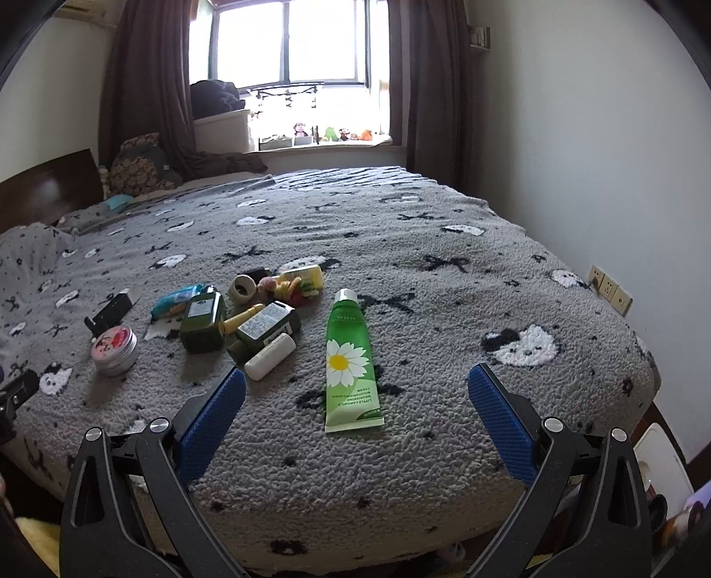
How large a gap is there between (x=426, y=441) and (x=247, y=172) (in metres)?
1.681

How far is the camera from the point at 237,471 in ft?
0.525

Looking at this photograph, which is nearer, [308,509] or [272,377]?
[308,509]

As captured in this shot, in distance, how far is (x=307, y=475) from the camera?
163mm

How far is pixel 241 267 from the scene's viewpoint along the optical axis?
42.7cm

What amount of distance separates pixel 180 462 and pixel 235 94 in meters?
2.246

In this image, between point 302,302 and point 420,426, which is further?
point 302,302

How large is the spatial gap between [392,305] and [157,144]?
189.0 cm

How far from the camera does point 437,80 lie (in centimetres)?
127.2

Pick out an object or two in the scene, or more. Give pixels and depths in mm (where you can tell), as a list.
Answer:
- green tube (349, 355): 250 mm
- small ring-shaped roll (243, 289)
- tin (114, 349)
- window sill (320, 145)

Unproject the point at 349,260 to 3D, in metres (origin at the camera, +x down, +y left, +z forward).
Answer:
(-0.051, 0.007, 0.435)

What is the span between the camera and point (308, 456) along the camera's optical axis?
6.87 inches

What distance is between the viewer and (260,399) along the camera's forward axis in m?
0.215

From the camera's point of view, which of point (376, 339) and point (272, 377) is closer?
point (272, 377)

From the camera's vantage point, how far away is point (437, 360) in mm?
249

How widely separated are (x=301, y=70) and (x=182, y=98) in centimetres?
115.0

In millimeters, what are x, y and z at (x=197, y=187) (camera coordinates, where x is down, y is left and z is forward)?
(-586, 874, 1269)

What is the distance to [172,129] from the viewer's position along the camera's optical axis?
1.214m
